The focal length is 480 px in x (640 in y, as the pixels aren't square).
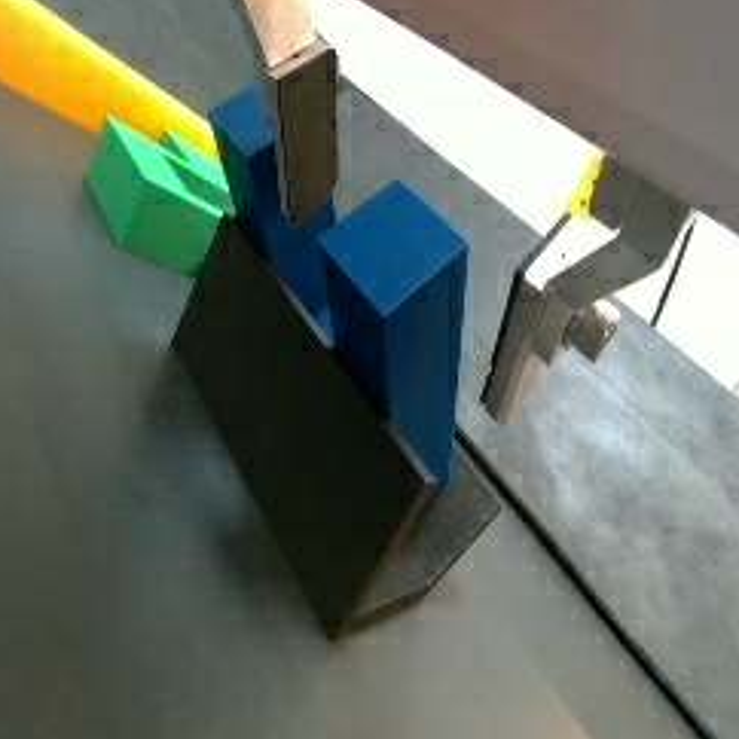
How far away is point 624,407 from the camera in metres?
0.379

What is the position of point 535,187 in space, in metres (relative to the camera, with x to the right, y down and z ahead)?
(0.248, -0.204, 0.715)

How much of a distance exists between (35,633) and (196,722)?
35mm

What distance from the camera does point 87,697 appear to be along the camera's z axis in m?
0.090

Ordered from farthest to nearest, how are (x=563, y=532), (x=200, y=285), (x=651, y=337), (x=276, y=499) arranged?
(x=651, y=337)
(x=563, y=532)
(x=200, y=285)
(x=276, y=499)

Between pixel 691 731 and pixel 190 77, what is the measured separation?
542 mm

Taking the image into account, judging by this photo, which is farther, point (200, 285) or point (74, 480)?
point (200, 285)

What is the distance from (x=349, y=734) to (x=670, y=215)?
4.53 inches

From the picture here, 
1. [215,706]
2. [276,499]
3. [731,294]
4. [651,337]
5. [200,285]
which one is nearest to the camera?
[215,706]

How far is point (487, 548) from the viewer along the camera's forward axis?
268 mm

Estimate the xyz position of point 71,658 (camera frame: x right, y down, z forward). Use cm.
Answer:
(-5.9, 4.3, 9.3)

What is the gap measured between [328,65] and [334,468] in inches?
3.57

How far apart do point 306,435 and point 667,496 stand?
11.97 inches

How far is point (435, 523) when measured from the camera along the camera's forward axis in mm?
197

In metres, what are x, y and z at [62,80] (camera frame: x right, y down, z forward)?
(-0.195, -0.138, 0.302)

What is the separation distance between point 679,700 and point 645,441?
0.454 ft

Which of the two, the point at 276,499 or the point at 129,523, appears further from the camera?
the point at 276,499

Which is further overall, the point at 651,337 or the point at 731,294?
the point at 731,294

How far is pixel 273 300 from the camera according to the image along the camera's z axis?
0.553ft

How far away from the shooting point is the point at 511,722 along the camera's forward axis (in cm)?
17.0

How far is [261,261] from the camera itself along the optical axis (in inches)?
6.87

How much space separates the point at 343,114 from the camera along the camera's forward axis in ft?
1.990

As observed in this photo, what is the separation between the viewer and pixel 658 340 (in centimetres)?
41.3
